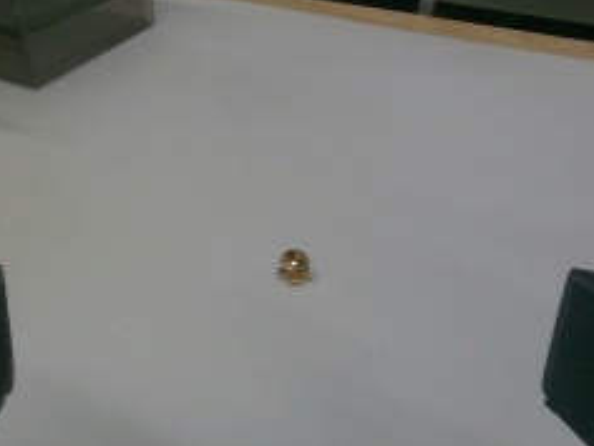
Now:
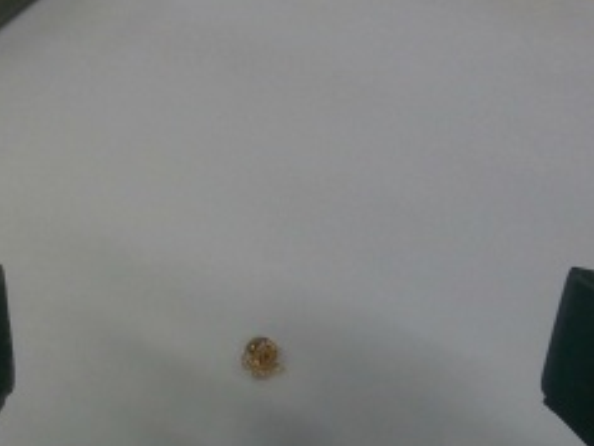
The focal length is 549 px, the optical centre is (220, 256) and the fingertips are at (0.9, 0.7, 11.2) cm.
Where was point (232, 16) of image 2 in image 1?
[264, 68]
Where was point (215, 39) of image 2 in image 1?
[250, 81]
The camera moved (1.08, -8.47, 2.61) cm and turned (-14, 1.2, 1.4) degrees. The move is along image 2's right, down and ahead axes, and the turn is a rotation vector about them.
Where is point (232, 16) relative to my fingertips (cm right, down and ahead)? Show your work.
In image 1: (264, 68)
Lens distortion: small
With the camera's turn undone = (264, 68) rotated by (14, -1.2, -1.4) degrees = (250, -100)
Disparity in y = -100 - 16 = -116 px
Pixels from centre = -100 - 256 = -356 px
Depth = (focal length × move down - pixels from centre × move ahead) / disparity = (549 × (-8.47) - (-356) × 2.61) / (-116) = (-4650.03 - (-929.16)) / (-116) = -3720.87 / (-116) = 32.1 cm
Right of the camera = (x - centre x) × depth / focal length = (232 - 220) × 32.1 / 549 = 0.7 cm
Down from the camera = (y - centre y) × depth / focal length = (16 - 256) × 32.1 / 549 = -14.0 cm
Offset = (right, down, depth) - fingertips = (0.7, -14.0, 32.1) - (0.9, 0.7, 11.2) = (-0.2, -14.7, 20.9) cm
Between the fingers? no
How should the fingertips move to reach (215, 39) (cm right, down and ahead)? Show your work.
In image 1: (250, 81)
Lens distortion: small
With the camera's turn undone = (250, 81) rotated by (14, -1.2, -1.4) degrees = (235, -83)
Disparity in y = -83 - 39 = -122 px
Pixels from centre = -83 - 256 = -339 px
Depth = (focal length × move down - pixels from centre × move ahead) / disparity = (549 × (-8.47) - (-339) × 2.61) / (-122) = (-4650.03 - (-884.79)) / (-122) = -3765.24 / (-122) = 30.9 cm
Right of the camera = (x - centre x) × depth / focal length = (215 - 220) × 30.9 / 549 = -0.3 cm
Down from the camera = (y - centre y) × depth / focal length = (39 - 256) × 30.9 / 549 = -12.2 cm
Offset = (right, down, depth) - fingertips = (-0.3, -12.2, 30.9) - (0.9, 0.7, 11.2) = (-1.2, -12.9, 19.7) cm
Between the fingers? no
